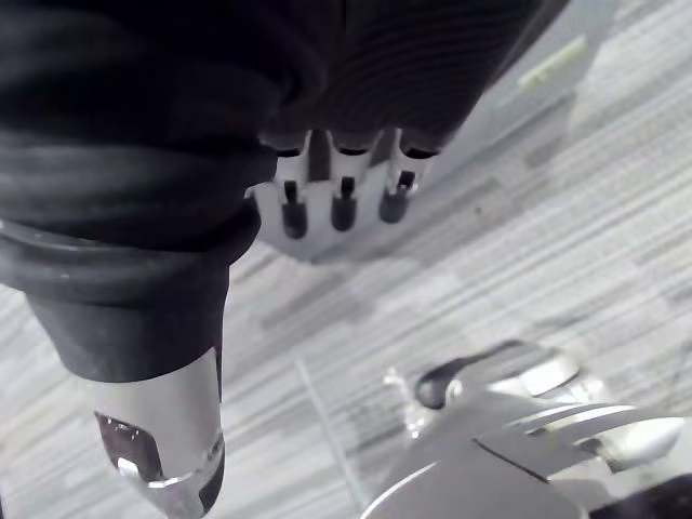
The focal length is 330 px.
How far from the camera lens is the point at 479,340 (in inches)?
20.19

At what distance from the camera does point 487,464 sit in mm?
156

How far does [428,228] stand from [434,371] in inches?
9.42

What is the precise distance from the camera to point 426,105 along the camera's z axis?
77 millimetres

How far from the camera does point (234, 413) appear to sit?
63.2cm

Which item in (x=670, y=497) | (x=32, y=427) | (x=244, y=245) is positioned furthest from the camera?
(x=32, y=427)

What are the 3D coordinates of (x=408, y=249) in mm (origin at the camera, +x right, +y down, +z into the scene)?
(124, -40, 571)

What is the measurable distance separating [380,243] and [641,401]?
43.7 centimetres

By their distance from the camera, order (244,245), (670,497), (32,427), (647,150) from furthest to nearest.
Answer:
(32,427), (647,150), (670,497), (244,245)

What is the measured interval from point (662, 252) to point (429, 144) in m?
0.574

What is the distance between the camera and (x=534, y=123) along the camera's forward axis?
0.532 m

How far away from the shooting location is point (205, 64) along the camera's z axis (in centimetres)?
4.2

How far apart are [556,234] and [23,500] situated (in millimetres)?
1365

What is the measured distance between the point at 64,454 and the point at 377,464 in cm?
78.9

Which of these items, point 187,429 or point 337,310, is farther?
point 337,310

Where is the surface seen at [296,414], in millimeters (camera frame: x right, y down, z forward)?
(-73, 259, 589)

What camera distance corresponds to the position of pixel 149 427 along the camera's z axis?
70 millimetres

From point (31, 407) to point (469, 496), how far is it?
1.159 meters

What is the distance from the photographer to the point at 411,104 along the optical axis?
7.6cm

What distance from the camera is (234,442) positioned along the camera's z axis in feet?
2.043

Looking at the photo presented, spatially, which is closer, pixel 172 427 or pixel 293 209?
pixel 172 427

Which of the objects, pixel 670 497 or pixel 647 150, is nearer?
pixel 670 497

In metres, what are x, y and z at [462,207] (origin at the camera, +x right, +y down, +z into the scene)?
(0.213, -0.111, 0.557)
